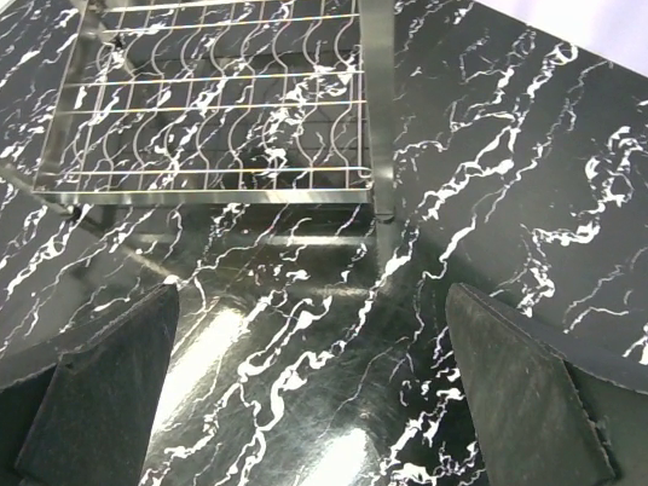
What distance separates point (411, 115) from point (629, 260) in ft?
0.894

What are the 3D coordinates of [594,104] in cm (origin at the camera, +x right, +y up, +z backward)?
(30.2, 15.5, -52.7)

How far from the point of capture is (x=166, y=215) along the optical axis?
550 mm

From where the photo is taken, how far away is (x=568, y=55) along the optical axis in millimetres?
552

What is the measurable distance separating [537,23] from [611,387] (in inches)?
24.07

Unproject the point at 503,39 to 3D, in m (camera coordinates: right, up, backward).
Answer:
(0.219, 0.248, -0.572)

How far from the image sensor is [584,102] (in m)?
0.529

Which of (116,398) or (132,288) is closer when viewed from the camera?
(116,398)

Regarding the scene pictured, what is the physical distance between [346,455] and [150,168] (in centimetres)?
39.4

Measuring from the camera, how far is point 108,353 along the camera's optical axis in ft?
0.326

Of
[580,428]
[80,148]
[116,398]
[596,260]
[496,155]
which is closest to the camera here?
[580,428]

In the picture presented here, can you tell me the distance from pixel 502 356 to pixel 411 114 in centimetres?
48.4

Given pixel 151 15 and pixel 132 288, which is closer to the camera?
pixel 132 288

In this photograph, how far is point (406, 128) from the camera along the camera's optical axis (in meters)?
0.548

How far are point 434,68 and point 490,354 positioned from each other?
52.4 cm

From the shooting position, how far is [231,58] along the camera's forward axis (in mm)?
617

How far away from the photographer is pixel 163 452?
461mm

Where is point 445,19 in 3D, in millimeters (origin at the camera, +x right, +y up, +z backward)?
(154, 283, -593)

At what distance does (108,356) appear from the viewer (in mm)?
99

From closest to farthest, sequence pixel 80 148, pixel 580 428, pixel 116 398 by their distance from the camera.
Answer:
pixel 580 428
pixel 116 398
pixel 80 148

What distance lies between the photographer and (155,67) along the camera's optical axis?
62.9cm

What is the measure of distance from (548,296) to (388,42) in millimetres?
312

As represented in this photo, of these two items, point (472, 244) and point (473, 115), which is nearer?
point (472, 244)
